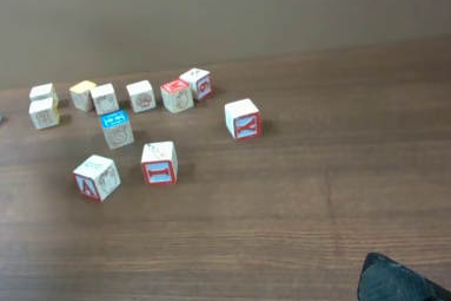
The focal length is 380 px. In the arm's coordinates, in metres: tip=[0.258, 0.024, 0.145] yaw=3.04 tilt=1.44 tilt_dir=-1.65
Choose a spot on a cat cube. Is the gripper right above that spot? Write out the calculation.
Cat cube: at (243, 113)
Where the gripper would land: below the image
Error right in the image ≈ 0.048 m
Error up in the image ≈ 0.287 m
Image right, in the arm's axes = (cos(yaw), sin(yaw)) = (cos(3.04), sin(3.04)) = (-0.995, 0.101)
Image up, in the arm's axes = (-sin(yaw), cos(yaw)) = (-0.101, -0.995)
Move = error right · image right + error up · image up = 0.048 · (-0.995, 0.101) + 0.287 · (-0.101, -0.995) = (-0.077, -0.281) m
Goal = tip + move = (0.258, 0.024) + (-0.077, -0.281) = (0.181, -0.257) m
Length of the move = √((-0.077)² + (-0.281)²) = 0.291 m
Lined up (within 0.02 m)? 0.291 ≥ 0.02, so no
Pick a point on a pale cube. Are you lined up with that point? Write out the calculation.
Pale cube: at (174, 90)
Where the gripper would land: below the image
Error right in the image ≈ -0.025 m
Error up in the image ≈ 0.369 m
Image right, in the arm's axes = (cos(yaw), sin(yaw)) = (cos(3.04), sin(3.04)) = (-0.995, 0.101)
Image up, in the arm's axes = (-sin(yaw), cos(yaw)) = (-0.101, -0.995)
Move = error right · image right + error up · image up = -0.025 · (-0.995, 0.101) + 0.369 · (-0.101, -0.995) = (-0.012, -0.370) m
Goal = tip + move = (0.258, 0.024) + (-0.012, -0.370) = (0.246, -0.346) m
Length of the move = √((-0.012)² + (-0.370)²) = 0.370 m
Lined up (within 0.02 m)? 0.370 ≥ 0.02, so no
